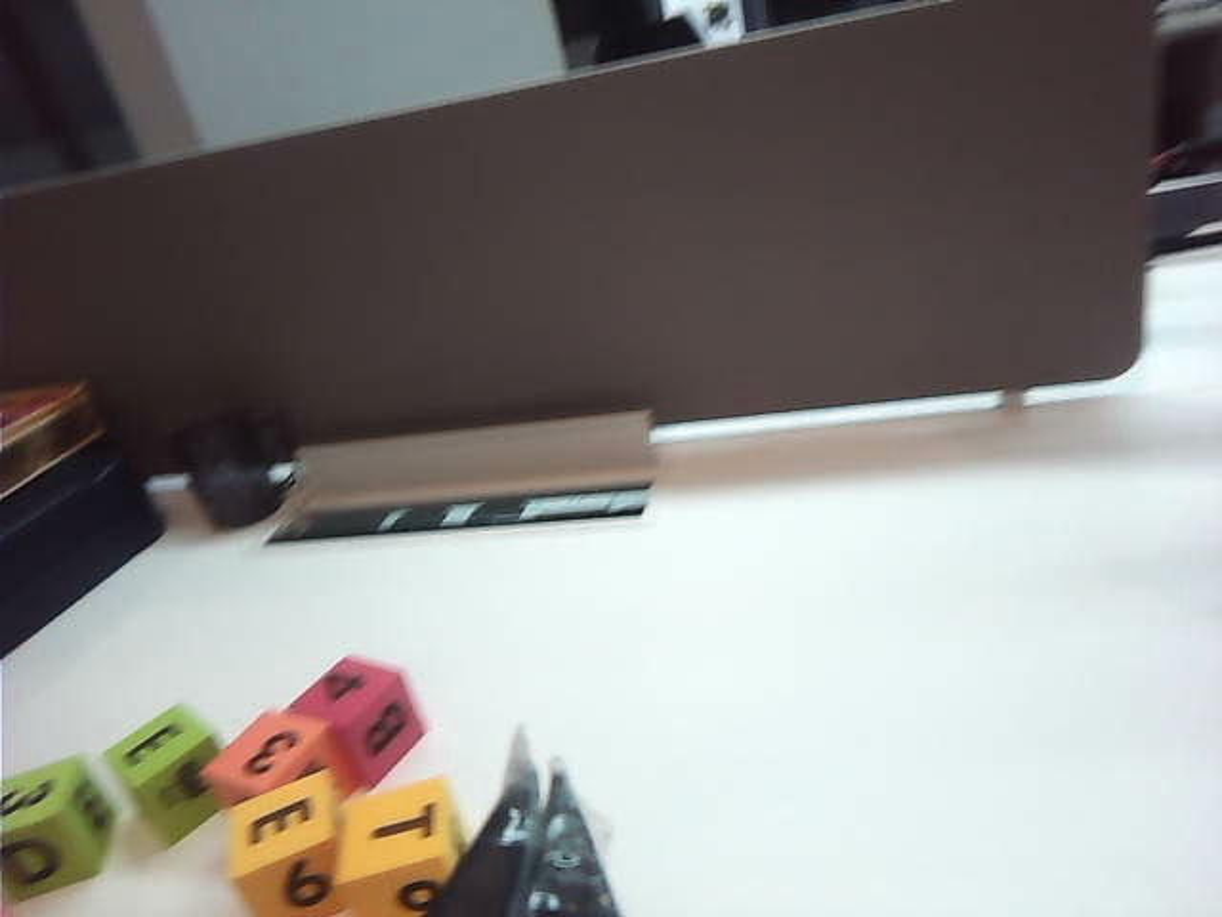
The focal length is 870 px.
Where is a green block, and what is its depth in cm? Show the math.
Pixel: (58, 822)
Edge pixels: (33, 770), (70, 880)
Span in the image = sqrt((70 - 33)**2 + (880 - 770)**2) = 116 px
Physical span ~ 6.7 cm
Depth = focal length * physical span / span in the image = 870 * 6.7 / 116 = 50.2 cm
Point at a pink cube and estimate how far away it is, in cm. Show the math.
Pixel: (363, 696)
Edge pixels: (327, 670), (405, 754)
Span in the image = sqrt((405 - 327)**2 + (754 - 670)**2) = 115 px
Physical span ~ 7.1 cm
Depth = focal length * physical span / span in the image = 870 * 7.1 / 115 = 53.7 cm
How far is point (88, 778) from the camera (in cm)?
52.0
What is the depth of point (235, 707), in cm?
61.5
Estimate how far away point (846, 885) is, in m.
0.405
